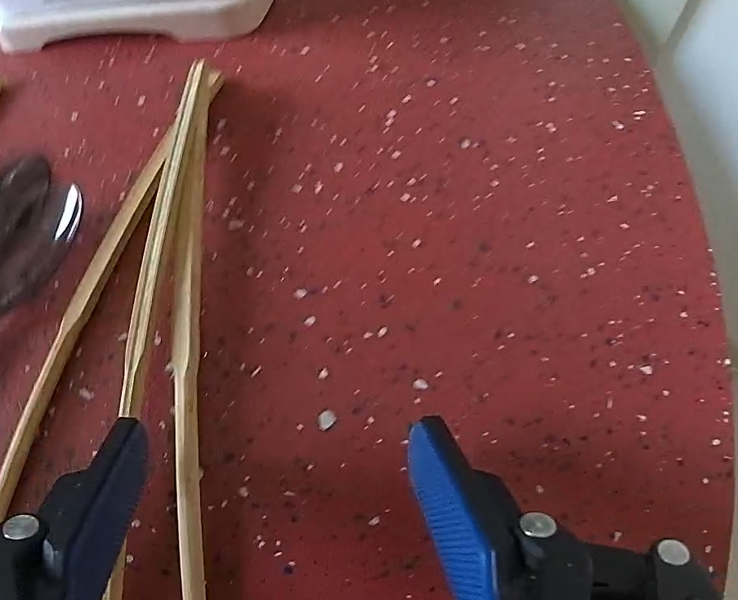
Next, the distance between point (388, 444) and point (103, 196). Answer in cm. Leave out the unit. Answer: 13.3
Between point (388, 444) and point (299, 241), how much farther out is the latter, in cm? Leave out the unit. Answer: 2.5
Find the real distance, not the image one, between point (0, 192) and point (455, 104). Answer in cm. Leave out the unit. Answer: 19.2
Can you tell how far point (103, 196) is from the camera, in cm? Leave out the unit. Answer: 16.4
